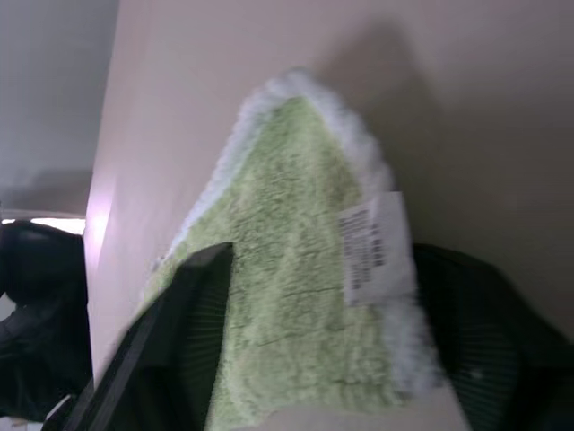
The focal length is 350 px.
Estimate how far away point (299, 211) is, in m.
0.115
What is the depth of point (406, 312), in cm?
7.4
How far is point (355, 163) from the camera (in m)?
0.090
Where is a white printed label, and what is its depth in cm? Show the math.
Location: (379, 267)
Edges: (372, 199), (381, 301)
Size in the image = √((381 - 372)² + (301 - 199)²) = 102 px
Real size ≈ 2.3 cm
Distance from the camera = focal length · real size / size in the image = 350 · 2.3 / 102 = 7.9 cm
